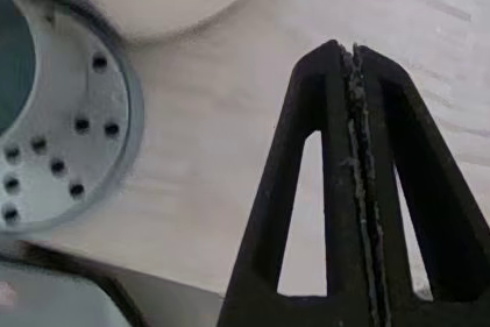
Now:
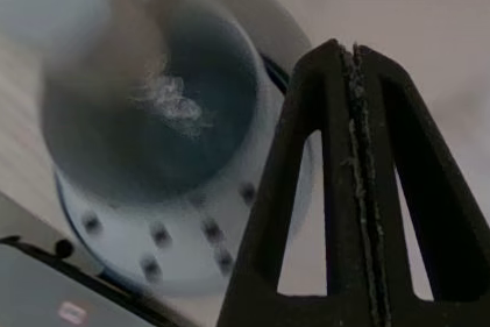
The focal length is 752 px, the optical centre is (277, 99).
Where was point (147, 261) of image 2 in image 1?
[7, 210]
